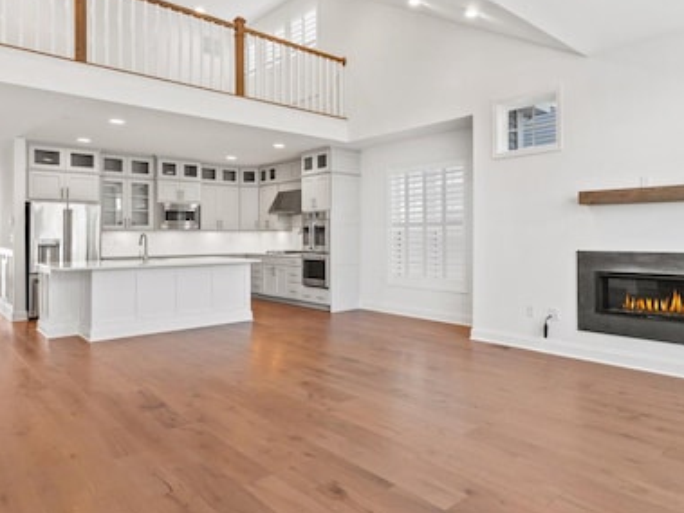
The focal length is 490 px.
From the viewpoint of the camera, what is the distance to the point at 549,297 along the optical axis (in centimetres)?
482

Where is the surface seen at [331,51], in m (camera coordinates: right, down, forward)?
(-0.14, -3.52, 8.24)

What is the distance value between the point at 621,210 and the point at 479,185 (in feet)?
5.57

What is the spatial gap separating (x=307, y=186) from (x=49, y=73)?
3951mm

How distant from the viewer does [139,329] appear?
21.1 ft

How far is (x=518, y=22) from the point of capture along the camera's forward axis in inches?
156

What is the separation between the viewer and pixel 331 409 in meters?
3.54

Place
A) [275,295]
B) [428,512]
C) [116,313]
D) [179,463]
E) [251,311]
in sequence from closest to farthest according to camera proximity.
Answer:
[428,512]
[179,463]
[116,313]
[251,311]
[275,295]

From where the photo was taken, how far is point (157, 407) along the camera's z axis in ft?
12.5

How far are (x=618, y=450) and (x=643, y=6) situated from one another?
3275 millimetres

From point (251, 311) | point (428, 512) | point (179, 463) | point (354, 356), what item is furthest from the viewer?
point (251, 311)

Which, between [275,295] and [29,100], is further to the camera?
[275,295]

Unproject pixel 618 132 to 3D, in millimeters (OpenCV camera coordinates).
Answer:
(2612, -1169, 4145)

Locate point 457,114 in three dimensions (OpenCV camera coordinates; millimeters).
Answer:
(1450, -1771, 5784)

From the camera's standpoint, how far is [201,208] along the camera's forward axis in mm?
9817

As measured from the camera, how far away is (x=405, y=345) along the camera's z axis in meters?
5.38

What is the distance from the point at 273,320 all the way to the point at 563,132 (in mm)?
4659

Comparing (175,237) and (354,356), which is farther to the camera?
(175,237)

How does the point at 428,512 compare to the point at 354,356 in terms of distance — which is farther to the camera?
the point at 354,356

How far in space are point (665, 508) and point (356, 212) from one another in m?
6.41

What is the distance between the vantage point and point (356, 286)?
8.13m

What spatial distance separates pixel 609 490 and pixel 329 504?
1311mm

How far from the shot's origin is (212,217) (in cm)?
997
